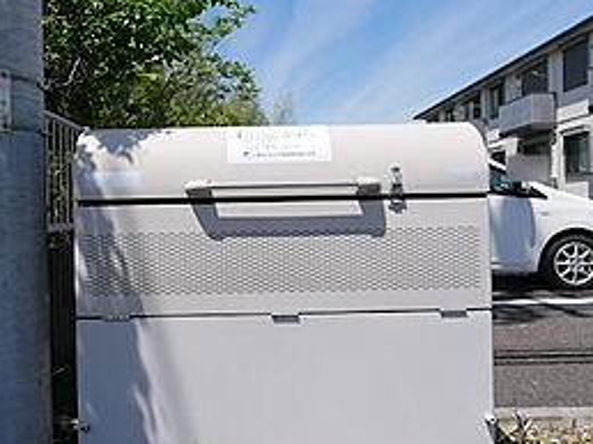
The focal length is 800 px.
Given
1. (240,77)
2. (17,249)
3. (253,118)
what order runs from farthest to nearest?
1. (253,118)
2. (240,77)
3. (17,249)

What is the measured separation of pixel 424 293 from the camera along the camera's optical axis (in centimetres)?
346

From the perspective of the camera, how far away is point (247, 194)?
11.0ft

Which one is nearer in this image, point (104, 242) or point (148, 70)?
point (104, 242)

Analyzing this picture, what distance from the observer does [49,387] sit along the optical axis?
3.57m

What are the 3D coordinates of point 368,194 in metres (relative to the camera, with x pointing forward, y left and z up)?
(3.40, -0.30, 0.12)

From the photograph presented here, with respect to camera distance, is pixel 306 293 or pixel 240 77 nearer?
pixel 306 293

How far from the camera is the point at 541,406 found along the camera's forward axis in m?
5.24

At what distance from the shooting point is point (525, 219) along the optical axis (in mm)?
9959

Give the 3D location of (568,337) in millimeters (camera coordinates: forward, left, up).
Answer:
(7479, -2441, -1037)

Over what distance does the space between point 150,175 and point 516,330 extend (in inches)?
212

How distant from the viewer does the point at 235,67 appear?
67.2 ft

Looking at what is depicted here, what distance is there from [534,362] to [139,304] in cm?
411

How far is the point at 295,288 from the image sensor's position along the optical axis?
135 inches

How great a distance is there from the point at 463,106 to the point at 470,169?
45939mm

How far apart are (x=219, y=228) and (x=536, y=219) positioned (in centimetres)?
740

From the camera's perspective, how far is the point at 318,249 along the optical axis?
3412mm

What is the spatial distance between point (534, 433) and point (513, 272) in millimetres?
5512

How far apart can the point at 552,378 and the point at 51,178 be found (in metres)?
3.89

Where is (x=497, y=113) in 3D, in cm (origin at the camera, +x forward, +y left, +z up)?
(3944, -957, 521)

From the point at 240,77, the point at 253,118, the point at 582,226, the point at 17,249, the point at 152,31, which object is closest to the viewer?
the point at 17,249

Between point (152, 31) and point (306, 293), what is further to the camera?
point (152, 31)

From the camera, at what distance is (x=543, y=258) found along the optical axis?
10.2 meters
